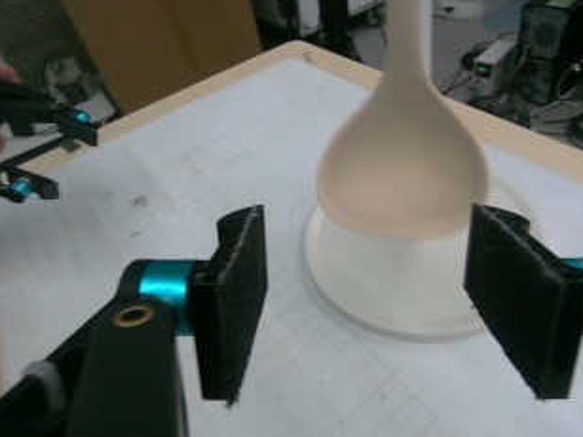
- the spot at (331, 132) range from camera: 52 cm
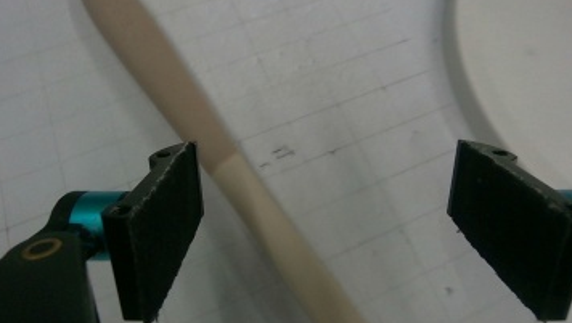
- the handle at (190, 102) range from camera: 15 cm
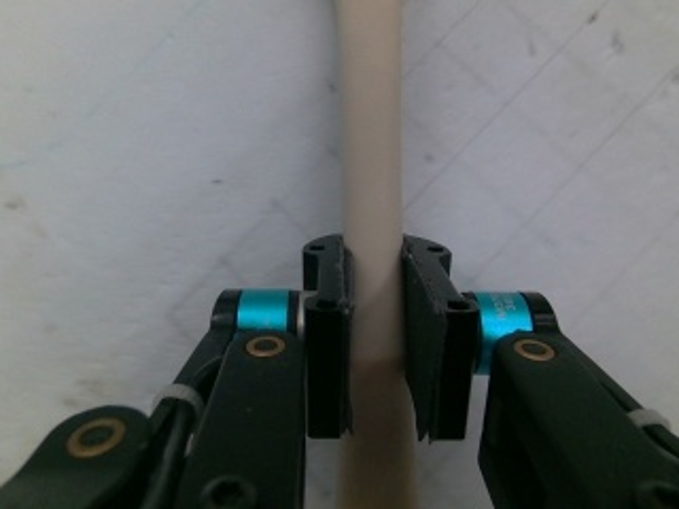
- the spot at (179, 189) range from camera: 12 cm
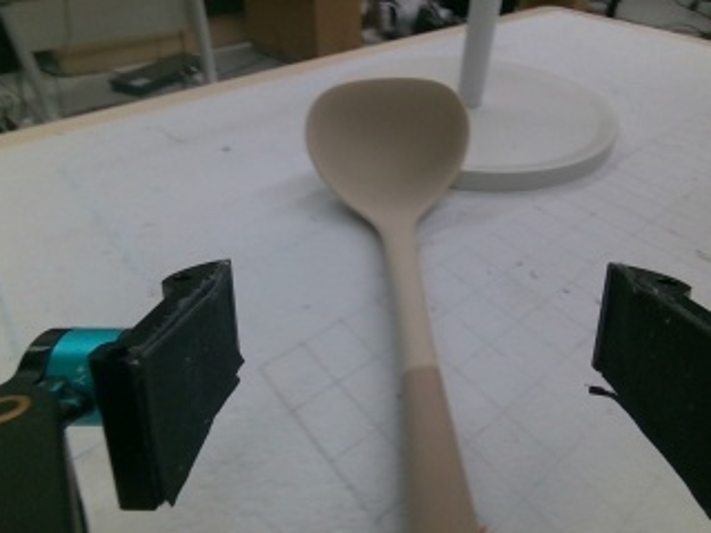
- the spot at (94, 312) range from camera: 21 cm
